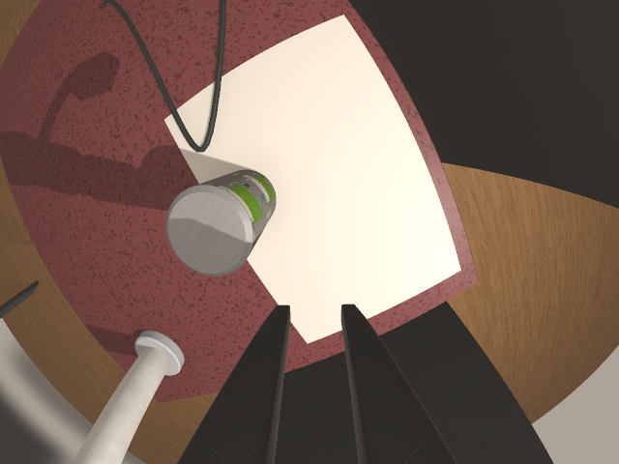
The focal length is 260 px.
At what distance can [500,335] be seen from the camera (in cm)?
136.0

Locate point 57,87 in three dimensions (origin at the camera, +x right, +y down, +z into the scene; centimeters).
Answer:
(-39.5, -22.7, 22.1)

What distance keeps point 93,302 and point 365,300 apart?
45.8 cm

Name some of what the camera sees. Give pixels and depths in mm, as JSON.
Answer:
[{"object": "can", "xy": [221, 221], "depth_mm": 161}]

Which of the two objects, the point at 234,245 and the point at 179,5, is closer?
the point at 234,245

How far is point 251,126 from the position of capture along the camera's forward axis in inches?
10.01

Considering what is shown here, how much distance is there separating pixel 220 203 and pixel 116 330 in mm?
403

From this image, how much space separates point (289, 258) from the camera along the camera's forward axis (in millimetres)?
301

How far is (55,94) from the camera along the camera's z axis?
0.736 ft

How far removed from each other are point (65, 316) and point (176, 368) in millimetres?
2156

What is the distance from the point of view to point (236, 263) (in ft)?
0.557

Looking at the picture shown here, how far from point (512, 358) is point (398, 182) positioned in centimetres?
219.4

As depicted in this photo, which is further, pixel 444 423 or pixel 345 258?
pixel 444 423

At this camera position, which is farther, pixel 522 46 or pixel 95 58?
pixel 522 46

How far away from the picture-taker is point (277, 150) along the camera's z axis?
0.862 ft

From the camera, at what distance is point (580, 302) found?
51.55 inches

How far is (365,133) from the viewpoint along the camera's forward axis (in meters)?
0.256

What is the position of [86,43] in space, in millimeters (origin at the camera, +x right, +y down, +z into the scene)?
(-325, -274, 204)
